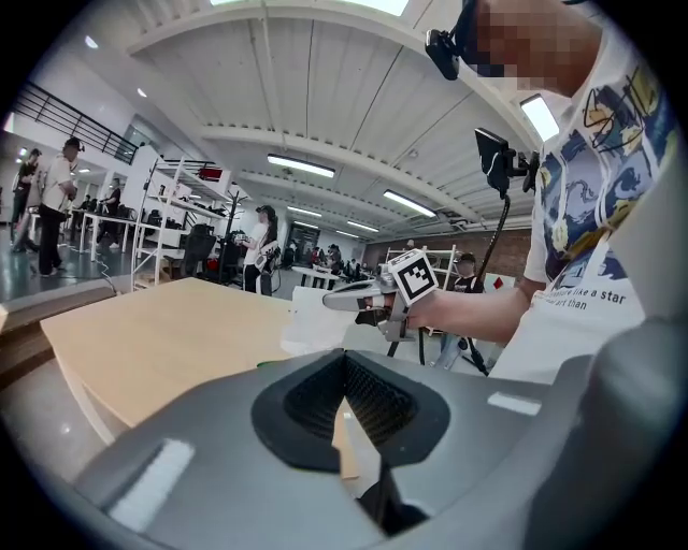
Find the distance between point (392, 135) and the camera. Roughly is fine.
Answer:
I'd say 1.7m.
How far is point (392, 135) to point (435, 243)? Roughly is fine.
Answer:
roughly 3.3m
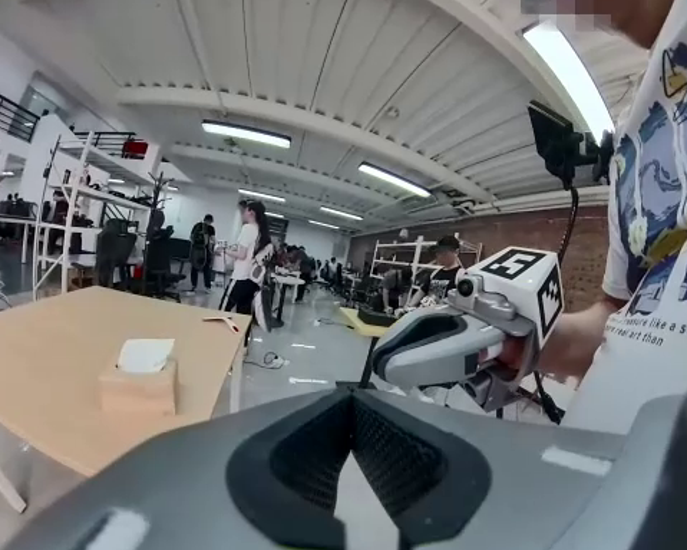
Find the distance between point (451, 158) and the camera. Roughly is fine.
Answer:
I'd say 2.6m.
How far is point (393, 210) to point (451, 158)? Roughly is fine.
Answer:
roughly 2.3m
